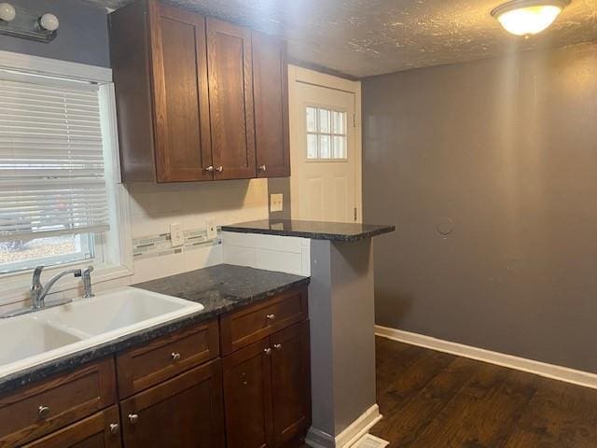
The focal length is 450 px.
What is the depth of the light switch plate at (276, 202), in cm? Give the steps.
Opposite edges: (276, 193), (276, 211)
Real size: about 11.8 cm
Apparent size = 211 - 193 = 18 px
Depth = focal length * real size / apparent size = 450 * 11.8 / 18 = 295.0 cm
